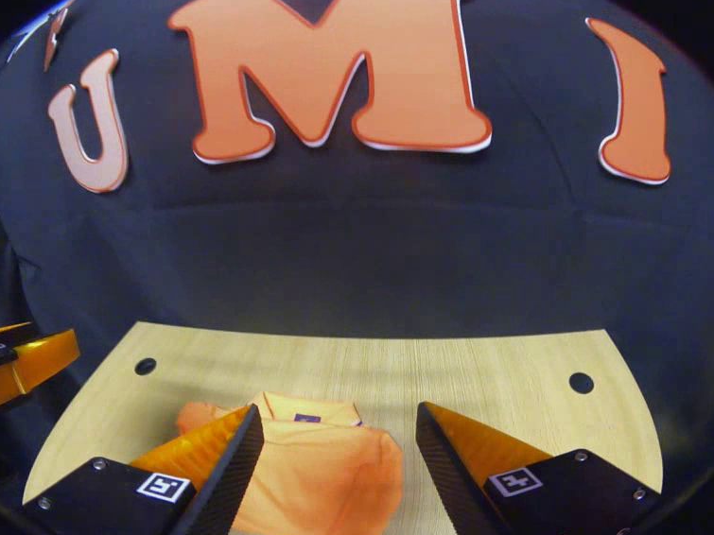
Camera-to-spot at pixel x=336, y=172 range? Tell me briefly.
The depth of the spot at pixel x=336, y=172 is 35.2cm.
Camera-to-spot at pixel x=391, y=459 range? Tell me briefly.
The depth of the spot at pixel x=391, y=459 is 32.0cm.
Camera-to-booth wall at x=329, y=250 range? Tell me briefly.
The depth of the booth wall at x=329, y=250 is 43.3cm.
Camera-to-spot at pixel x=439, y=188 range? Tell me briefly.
The depth of the spot at pixel x=439, y=188 is 35.0cm.
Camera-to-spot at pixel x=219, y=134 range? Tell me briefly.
The depth of the spot at pixel x=219, y=134 is 32.1cm.
